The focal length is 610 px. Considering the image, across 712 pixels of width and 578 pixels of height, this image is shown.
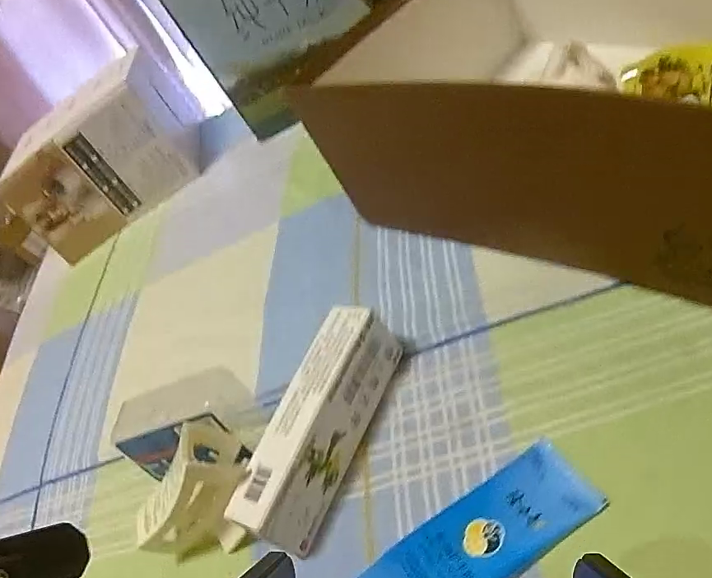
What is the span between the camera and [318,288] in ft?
1.354

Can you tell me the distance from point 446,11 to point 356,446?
1.084ft

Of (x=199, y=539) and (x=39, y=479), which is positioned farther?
(x=39, y=479)

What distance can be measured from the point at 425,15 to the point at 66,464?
0.430m

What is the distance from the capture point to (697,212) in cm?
22.9

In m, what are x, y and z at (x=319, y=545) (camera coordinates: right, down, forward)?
(-0.020, 0.124, 0.284)

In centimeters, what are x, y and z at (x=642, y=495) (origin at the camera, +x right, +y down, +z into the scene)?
(11.9, 8.3, 22.6)

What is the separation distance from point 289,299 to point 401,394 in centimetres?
12.9

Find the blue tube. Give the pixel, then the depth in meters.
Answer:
(468, 557), 0.235 meters

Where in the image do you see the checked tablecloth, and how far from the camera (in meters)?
[682,441], 0.233 meters

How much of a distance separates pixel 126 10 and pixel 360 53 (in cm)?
124.7

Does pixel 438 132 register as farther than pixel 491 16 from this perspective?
No

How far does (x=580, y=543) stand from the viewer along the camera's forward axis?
0.739 feet

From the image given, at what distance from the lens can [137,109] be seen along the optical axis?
55.8cm

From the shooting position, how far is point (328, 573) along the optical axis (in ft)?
0.888

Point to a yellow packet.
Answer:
(695, 67)

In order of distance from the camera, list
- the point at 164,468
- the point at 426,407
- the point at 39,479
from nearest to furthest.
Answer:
the point at 426,407
the point at 164,468
the point at 39,479

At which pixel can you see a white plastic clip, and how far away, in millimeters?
[188,499], 283 millimeters

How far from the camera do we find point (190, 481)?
0.276 m

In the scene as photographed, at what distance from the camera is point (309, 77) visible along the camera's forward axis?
14.56 inches

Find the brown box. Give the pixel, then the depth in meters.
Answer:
[641,202], 0.249 meters

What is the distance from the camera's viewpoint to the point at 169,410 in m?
0.323

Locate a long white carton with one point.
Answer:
[316,437]
